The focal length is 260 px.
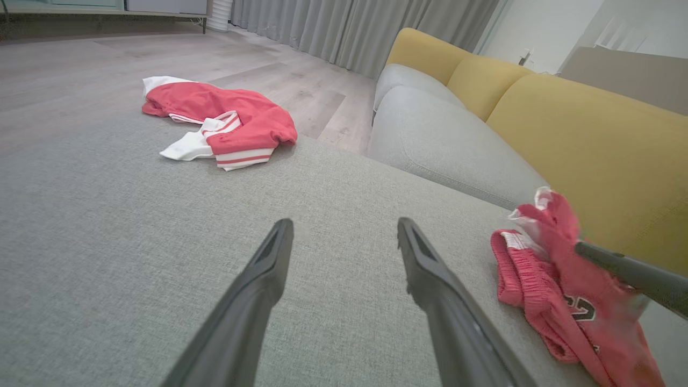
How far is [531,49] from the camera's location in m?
1.894

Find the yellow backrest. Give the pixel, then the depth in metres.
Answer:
[591,135], 0.807 metres

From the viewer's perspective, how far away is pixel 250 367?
63 millimetres

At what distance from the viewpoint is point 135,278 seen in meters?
0.173

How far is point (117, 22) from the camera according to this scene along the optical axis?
1869mm

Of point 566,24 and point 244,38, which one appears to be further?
point 244,38

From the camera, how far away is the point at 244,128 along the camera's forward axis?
308mm

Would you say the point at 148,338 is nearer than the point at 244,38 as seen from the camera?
Yes

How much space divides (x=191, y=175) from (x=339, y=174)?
6.94 inches

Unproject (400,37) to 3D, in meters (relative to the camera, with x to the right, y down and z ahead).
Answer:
(0.531, -1.627, 2.502)

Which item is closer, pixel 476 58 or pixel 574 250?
pixel 574 250

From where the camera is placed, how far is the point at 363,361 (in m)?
0.179

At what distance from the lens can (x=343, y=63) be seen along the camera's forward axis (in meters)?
3.411

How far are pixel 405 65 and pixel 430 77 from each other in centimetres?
32.7

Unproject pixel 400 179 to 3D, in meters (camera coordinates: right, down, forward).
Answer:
(0.088, -0.043, 0.418)

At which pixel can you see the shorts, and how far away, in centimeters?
[564,280], 22.9 centimeters

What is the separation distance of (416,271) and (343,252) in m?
0.165

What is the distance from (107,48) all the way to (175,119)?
1.741 m

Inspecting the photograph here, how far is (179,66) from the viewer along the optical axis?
1542mm
